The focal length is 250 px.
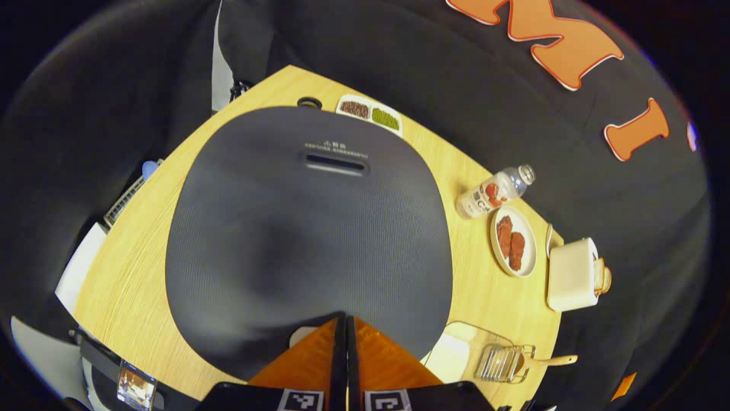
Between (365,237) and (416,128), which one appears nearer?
(365,237)

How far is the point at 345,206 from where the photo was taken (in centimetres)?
16.6

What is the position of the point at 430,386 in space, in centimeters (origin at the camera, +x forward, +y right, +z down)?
(5.9, 2.4, 6.8)

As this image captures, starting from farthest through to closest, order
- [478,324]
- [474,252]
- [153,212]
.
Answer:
[474,252], [478,324], [153,212]

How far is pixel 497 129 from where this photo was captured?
0.55 m

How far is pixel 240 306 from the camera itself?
111 mm

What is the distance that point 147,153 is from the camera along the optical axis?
0.65 meters

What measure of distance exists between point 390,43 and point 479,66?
0.21 metres

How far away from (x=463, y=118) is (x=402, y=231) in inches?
21.19

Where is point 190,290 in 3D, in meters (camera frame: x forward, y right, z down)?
(0.104, -0.097, 0.053)

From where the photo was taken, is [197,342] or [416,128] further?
[416,128]

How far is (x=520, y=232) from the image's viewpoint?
1.853 feet

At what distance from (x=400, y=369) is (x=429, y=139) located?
62.1cm

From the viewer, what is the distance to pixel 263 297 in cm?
11.9

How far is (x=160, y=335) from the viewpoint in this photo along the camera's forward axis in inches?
7.16

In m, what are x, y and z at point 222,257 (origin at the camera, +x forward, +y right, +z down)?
(0.119, -0.081, 0.033)

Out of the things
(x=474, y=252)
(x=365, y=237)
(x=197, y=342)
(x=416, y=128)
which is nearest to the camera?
(x=197, y=342)

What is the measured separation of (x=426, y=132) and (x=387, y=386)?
0.65 meters

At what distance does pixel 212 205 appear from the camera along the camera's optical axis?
5.11 inches

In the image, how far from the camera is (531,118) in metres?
0.47

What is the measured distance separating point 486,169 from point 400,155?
582 mm

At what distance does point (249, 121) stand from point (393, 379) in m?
0.21

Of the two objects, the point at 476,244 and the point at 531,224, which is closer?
the point at 476,244
